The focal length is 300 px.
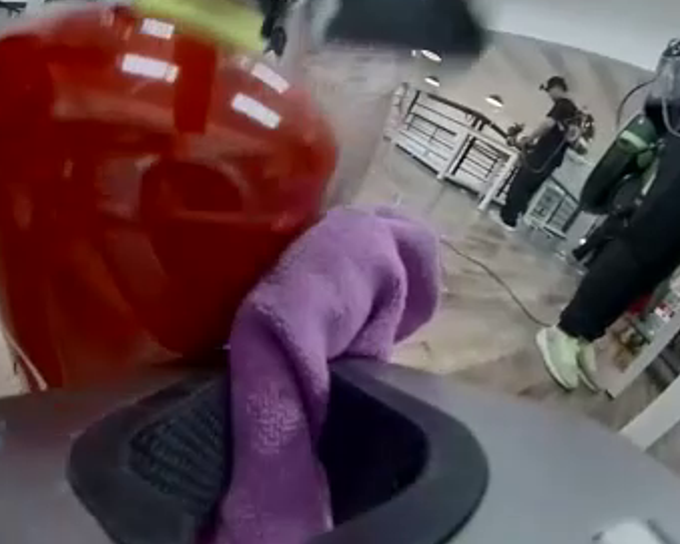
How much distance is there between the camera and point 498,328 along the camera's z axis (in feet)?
3.532

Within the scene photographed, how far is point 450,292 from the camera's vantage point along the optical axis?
3.655ft

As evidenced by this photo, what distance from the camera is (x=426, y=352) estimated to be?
2.475 ft

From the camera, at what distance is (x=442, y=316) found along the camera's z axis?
0.940 meters

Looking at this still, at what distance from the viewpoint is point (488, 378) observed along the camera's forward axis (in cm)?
80.0

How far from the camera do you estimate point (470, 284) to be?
4.207ft

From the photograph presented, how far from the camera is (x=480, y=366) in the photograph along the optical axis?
2.701ft

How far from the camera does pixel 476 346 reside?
89.7 centimetres

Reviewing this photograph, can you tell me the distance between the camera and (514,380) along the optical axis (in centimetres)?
85.6
